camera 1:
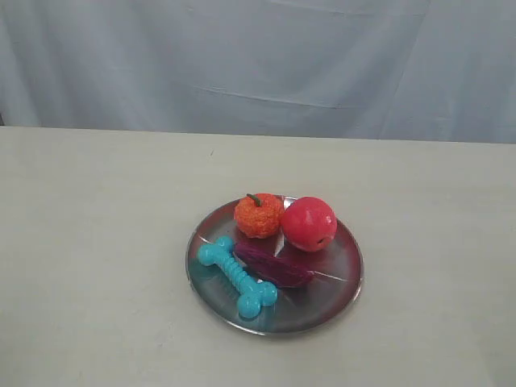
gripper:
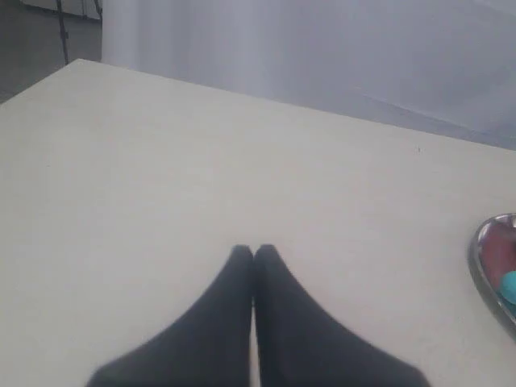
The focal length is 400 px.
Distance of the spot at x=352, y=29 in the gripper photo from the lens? Around 89.3 centimeters
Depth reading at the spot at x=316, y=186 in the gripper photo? Around 48.1 centimeters
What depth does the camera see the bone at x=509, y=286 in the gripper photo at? Around 35.3 centimeters
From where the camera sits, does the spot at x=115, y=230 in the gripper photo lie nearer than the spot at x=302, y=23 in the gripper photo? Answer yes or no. Yes
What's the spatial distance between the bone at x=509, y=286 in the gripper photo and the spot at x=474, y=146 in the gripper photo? Around 35.5 centimeters
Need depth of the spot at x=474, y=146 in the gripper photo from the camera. Around 65.0 centimeters
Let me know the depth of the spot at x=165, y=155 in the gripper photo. Around 48.4 centimeters
